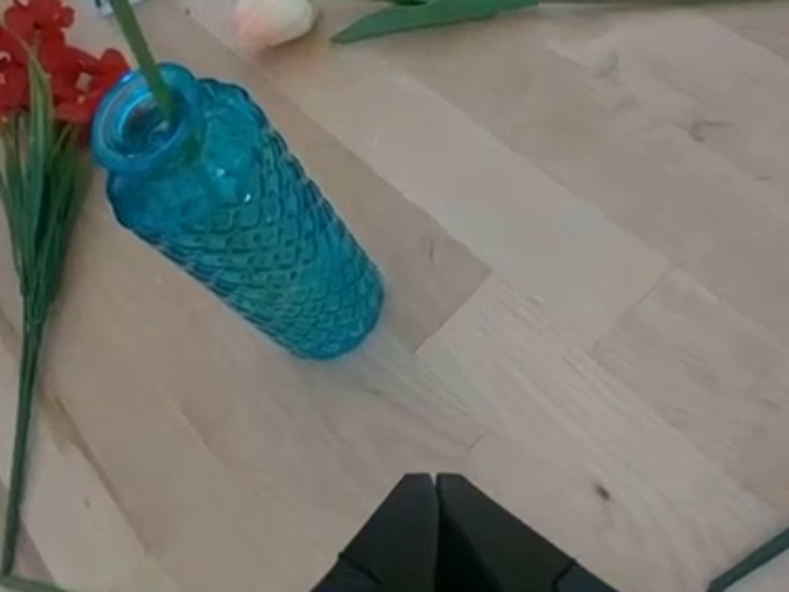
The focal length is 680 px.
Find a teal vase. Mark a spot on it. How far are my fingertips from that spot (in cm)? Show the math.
Where the fingertips would meet: pixel (440, 497), depth: about 10.9 cm
Teal vase: pixel (210, 187), depth: about 18.8 cm
Forward = object depth - fingertip depth = 18.8 - 10.9 = 7.9 cm
Right of the fingertips: about -5.6 cm
Down from the fingertips: about -7.3 cm
Straight-line distance = sqrt(forward^2 + right^2 + down^2) = sqrt(7.9^2 + (-5.6)^2 + (-7.3)^2) = 12.1 cm
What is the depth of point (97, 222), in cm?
36.4
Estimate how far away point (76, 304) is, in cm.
35.2
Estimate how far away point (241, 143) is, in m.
0.190
